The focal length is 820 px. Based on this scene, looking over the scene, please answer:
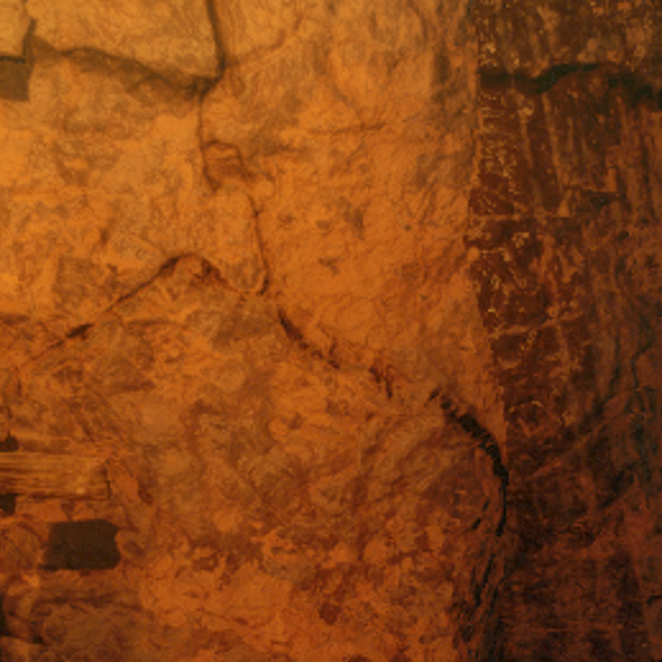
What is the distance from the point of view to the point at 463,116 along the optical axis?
3526 mm

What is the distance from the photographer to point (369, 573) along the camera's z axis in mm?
3417

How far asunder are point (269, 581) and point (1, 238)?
5.80ft

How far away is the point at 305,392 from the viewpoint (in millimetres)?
3432

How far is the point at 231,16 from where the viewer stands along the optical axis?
318 centimetres

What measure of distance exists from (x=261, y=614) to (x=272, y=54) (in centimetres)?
225

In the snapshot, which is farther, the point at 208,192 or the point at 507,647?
the point at 507,647

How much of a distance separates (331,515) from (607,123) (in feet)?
6.61

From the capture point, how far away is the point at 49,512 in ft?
10.9

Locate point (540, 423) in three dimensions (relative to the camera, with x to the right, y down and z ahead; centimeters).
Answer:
(89, 41, 356)

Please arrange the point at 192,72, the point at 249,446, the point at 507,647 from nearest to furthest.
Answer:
the point at 192,72 < the point at 249,446 < the point at 507,647

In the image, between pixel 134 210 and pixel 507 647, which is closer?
pixel 134 210

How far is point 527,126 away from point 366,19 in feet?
2.64

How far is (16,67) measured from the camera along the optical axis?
10.2 ft

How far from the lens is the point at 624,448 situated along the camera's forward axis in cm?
363

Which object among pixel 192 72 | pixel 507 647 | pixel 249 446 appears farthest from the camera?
pixel 507 647

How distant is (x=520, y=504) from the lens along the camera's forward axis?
363 cm

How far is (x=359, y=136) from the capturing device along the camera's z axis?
3352mm

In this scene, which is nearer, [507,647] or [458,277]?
[458,277]

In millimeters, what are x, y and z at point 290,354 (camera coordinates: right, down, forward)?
(-179, 109, 3421)

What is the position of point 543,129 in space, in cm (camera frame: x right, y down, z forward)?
(87, -82, 356)

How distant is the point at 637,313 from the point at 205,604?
2.28 meters

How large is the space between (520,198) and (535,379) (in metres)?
0.77
